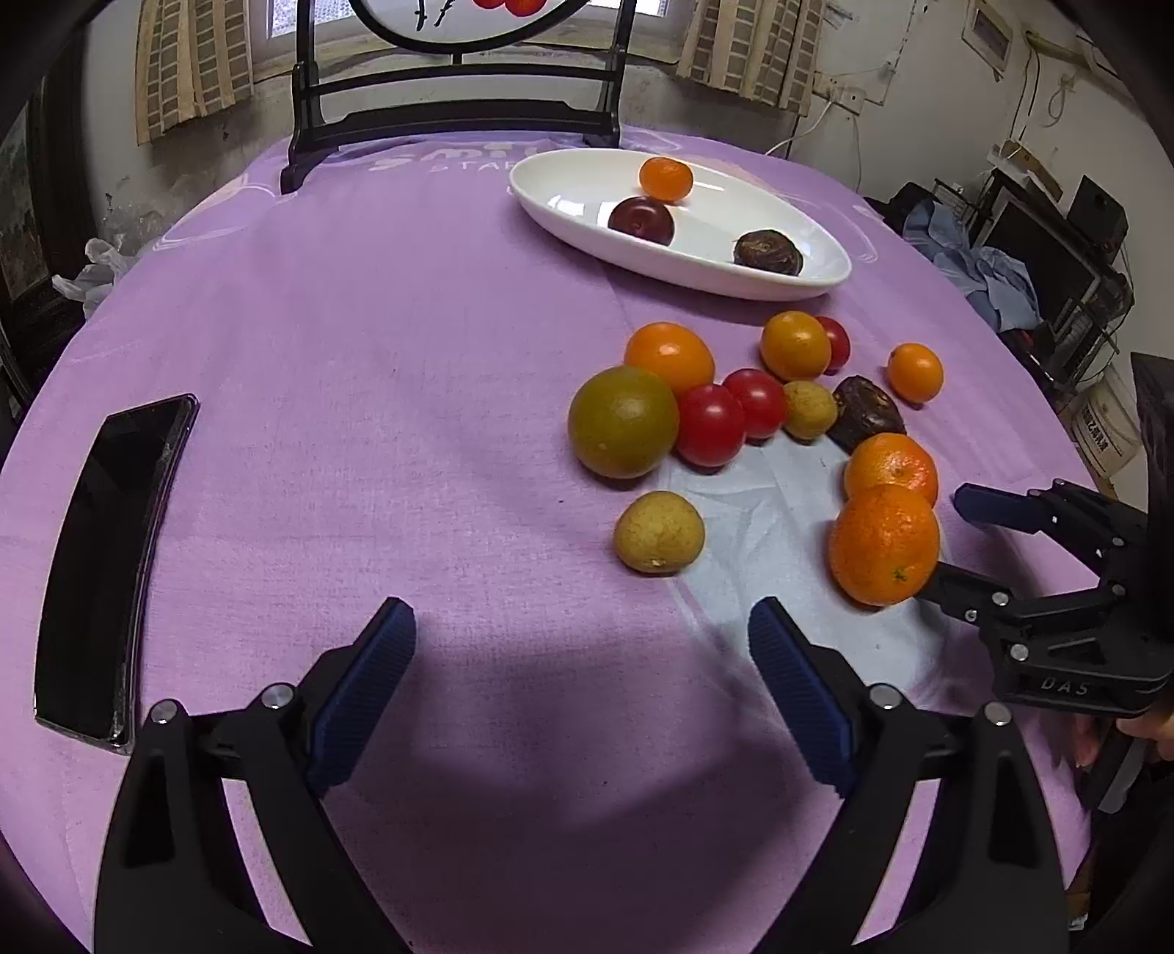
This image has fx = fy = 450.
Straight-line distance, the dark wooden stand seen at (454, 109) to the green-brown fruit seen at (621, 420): 46.7 centimeters.
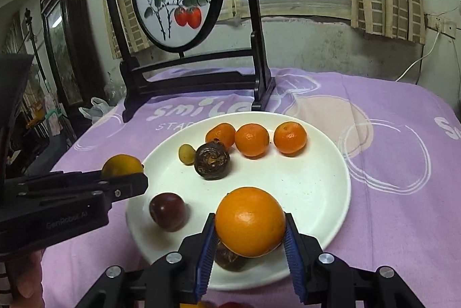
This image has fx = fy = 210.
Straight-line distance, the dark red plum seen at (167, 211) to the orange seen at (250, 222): 12.6 centimeters.
